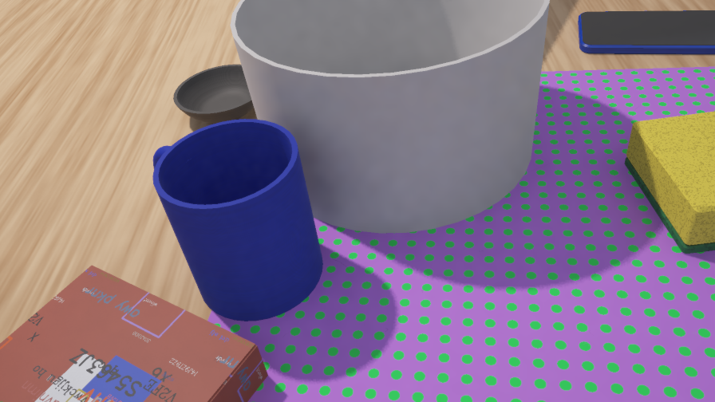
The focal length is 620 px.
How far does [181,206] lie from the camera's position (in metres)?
0.300

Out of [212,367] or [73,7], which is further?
[73,7]

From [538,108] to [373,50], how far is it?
14.3 centimetres

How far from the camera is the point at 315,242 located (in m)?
0.358

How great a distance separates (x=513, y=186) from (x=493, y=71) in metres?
0.103

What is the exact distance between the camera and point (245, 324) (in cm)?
35.1

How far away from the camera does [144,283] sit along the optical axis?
0.386 meters

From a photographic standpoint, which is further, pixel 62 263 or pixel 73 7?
pixel 73 7

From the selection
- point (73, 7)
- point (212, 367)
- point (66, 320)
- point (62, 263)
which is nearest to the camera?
point (212, 367)

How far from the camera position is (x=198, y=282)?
13.76 inches

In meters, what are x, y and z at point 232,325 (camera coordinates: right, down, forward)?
(-0.071, 0.071, 0.352)

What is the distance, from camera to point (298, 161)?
32.2 centimetres

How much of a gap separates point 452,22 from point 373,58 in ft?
0.241

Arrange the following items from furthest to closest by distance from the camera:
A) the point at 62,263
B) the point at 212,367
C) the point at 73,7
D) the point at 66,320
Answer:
the point at 73,7
the point at 62,263
the point at 66,320
the point at 212,367

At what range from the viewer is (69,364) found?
1.017ft

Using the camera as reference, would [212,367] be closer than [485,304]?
Yes

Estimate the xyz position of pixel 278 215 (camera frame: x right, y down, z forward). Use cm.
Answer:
(-4.0, 0.8, 31.5)

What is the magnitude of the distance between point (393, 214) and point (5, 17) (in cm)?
64.0

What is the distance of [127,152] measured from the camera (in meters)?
0.500

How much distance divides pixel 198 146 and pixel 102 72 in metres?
0.325

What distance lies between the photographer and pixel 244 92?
0.542 m

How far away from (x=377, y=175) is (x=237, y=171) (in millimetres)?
86

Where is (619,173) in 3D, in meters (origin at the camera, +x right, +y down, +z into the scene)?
(0.175, -0.018, 0.411)
